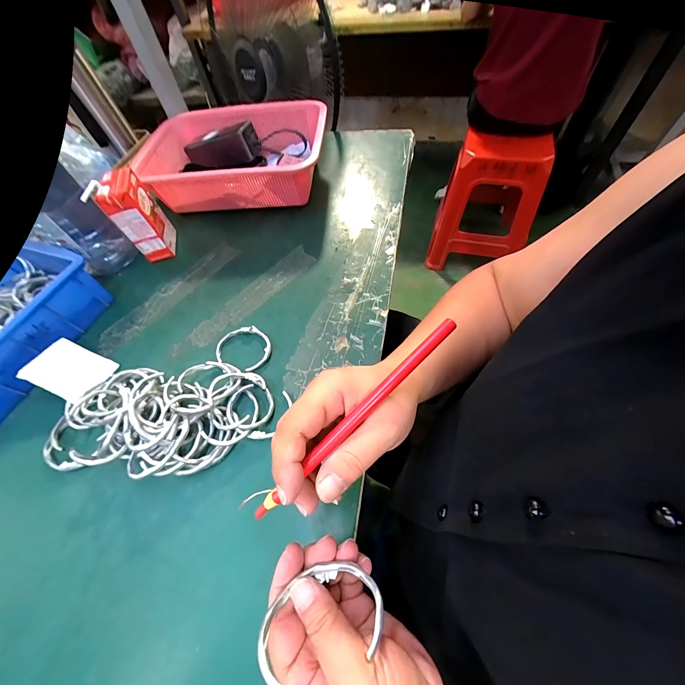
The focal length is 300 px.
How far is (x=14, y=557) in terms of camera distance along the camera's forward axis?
10.51 inches

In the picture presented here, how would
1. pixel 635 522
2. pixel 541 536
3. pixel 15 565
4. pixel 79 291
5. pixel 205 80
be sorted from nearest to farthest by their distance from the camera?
pixel 635 522 → pixel 541 536 → pixel 15 565 → pixel 79 291 → pixel 205 80

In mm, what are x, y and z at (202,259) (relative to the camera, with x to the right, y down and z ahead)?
(-212, -125, 449)

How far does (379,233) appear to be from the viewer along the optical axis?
0.450 metres

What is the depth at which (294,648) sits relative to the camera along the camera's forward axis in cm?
16.6

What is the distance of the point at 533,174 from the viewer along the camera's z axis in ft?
3.413

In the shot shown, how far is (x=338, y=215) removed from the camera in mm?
474

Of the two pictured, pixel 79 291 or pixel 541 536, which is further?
pixel 79 291

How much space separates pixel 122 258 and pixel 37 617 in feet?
1.424

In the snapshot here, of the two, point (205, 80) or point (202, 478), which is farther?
point (205, 80)

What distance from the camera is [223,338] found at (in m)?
0.362

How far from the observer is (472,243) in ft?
3.966

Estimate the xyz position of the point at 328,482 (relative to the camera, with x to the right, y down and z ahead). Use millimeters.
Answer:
(-8, 78, 166)

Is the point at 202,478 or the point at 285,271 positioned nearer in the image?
the point at 202,478

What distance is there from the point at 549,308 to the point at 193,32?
159.0 centimetres

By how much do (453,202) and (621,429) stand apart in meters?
1.202

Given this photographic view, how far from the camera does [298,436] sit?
0.165m

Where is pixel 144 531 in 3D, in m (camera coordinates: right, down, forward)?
(-0.179, 0.171, 0.269)

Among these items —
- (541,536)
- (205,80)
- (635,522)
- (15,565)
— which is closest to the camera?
(635,522)

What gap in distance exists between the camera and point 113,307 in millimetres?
417

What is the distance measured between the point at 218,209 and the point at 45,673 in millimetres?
547

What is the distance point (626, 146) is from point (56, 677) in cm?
232.9

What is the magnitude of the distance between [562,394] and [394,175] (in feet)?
1.559
